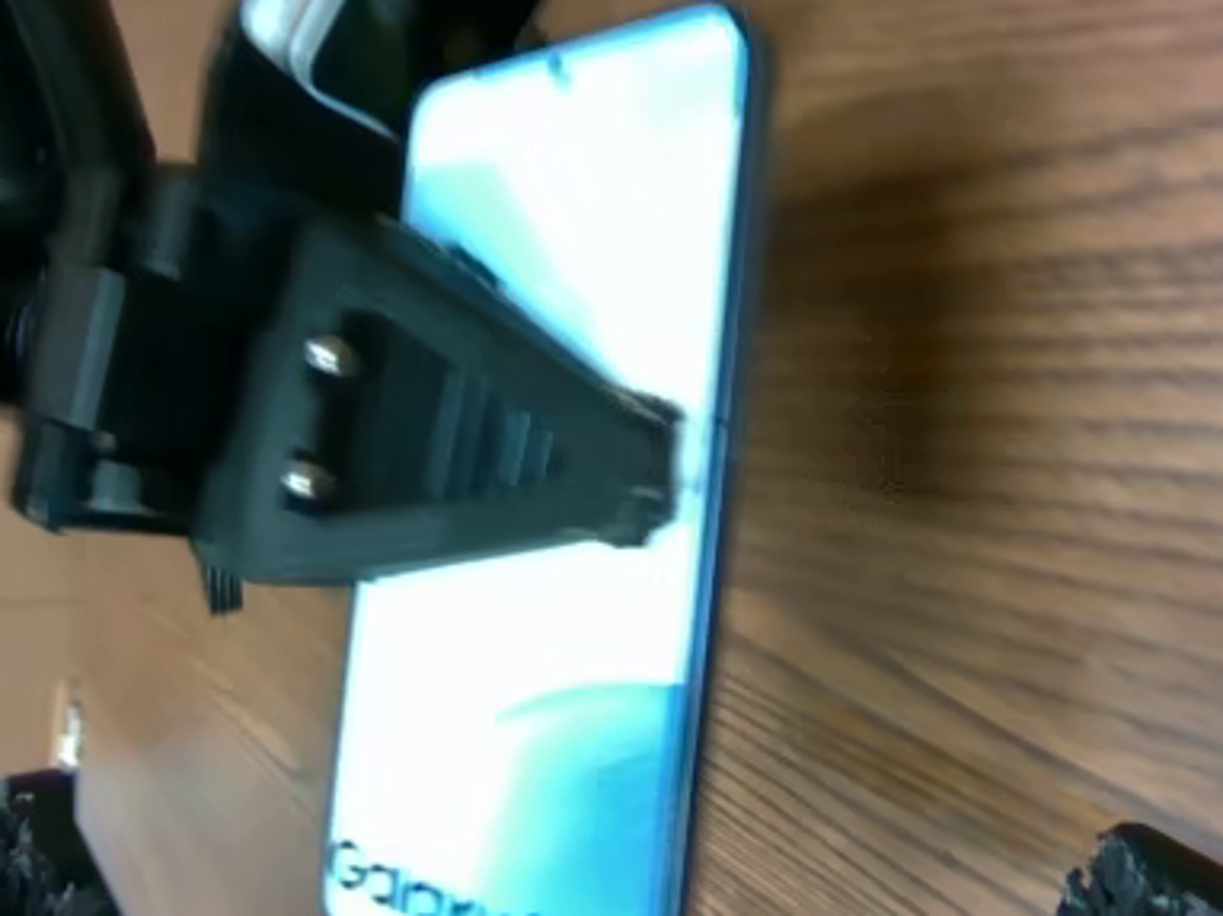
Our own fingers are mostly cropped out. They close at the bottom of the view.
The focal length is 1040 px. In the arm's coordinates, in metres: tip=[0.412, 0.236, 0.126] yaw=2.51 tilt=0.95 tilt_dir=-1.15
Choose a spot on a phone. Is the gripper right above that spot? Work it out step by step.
Phone: pixel (528, 655)
Going straight down, the gripper lands at: (1178, 690)
Error right in the image ≈ -0.051 m
Error up in the image ≈ 0.009 m
Image right, in the arm's axes = (cos(yaw), sin(yaw)) = (cos(2.51), sin(2.51)) = (-0.807, 0.590)
Image up, in the arm's axes = (-sin(yaw), cos(yaw)) = (-0.590, -0.807)
Move = error right · image right + error up · image up = -0.051 · (-0.807, 0.590) + 0.009 · (-0.590, -0.807) = (0.036, -0.037) m
Target = tip + move = (0.412, 0.236) + (0.036, -0.037) = (0.448, 0.199) m
Distance to move = √(0.036² + (-0.037)²) = 0.052 m
Lined up (within 0.02 m)? 0.052 ≥ 0.02, so no
